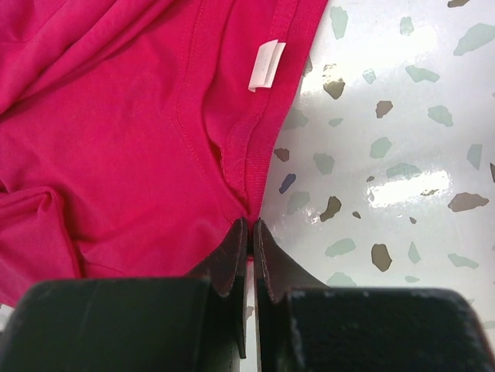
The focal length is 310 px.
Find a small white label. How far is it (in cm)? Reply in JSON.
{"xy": [267, 65], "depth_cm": 17.8}
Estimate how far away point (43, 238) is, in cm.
24.1
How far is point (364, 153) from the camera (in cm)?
19.0
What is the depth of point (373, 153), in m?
0.189
